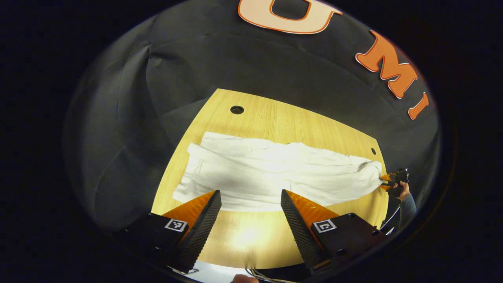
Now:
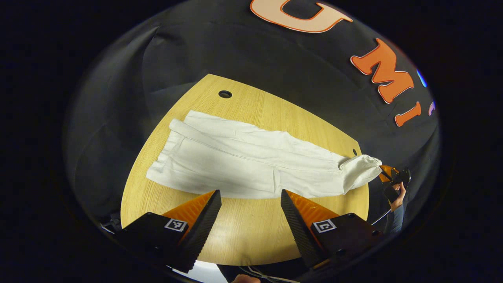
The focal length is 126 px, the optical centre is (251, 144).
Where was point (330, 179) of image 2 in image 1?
[348, 185]
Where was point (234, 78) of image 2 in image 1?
[244, 91]
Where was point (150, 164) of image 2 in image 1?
[174, 187]
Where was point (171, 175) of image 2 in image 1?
[195, 196]
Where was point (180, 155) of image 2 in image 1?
[201, 177]
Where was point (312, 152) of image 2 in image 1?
[329, 159]
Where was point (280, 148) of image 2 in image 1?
[297, 160]
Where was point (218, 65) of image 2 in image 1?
[225, 78]
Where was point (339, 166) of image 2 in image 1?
[358, 169]
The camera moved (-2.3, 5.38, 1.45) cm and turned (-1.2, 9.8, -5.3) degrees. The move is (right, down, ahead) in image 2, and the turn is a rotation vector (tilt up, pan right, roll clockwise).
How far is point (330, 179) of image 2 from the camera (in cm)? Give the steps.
Match in image 1: (348, 185)
Lens distortion: too large to triangulate
Depth ~ 47.4 cm
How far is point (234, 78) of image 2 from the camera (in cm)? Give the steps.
Match in image 1: (244, 91)
Lens distortion: too large to triangulate
Depth ~ 57.5 cm
